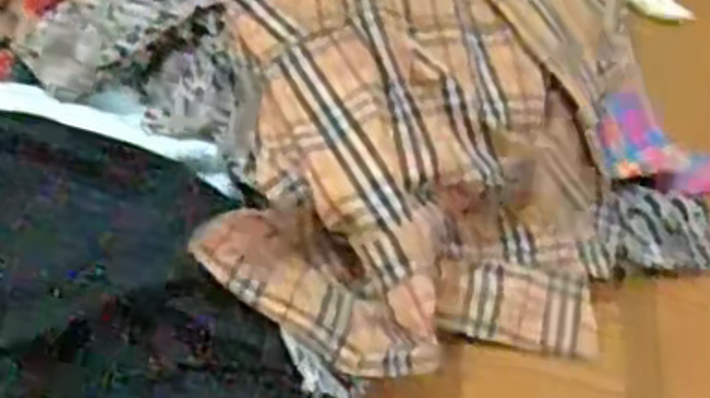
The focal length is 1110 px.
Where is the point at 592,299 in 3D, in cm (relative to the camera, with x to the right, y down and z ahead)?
(16.0, 6.6, 77.9)

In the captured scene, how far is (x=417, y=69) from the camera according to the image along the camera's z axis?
696mm

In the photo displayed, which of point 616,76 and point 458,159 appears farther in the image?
point 616,76

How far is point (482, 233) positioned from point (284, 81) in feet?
0.556

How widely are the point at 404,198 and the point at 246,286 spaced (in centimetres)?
10.7

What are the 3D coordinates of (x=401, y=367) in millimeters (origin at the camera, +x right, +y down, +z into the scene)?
(25, 93, 638)

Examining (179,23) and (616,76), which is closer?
(179,23)

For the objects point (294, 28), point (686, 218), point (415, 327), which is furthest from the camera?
point (686, 218)

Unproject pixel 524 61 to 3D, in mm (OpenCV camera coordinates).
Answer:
(115, -94, 764)

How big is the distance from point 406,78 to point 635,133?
294 mm

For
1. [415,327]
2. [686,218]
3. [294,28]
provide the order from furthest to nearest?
[686,218] → [294,28] → [415,327]

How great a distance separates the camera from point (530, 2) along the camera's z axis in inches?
30.77

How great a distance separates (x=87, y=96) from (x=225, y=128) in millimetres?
102

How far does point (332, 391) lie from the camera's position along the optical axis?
646 millimetres

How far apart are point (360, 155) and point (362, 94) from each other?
4.2cm

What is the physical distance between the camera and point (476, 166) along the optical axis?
0.705m

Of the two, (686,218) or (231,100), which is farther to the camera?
(686,218)

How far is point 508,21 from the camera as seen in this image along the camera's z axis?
2.525 feet

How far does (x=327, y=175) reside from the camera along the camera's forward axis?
0.650 metres

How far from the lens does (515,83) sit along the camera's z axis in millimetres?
755

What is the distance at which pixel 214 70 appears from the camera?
743 mm

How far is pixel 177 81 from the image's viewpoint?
2.469ft

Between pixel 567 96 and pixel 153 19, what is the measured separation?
29.2cm
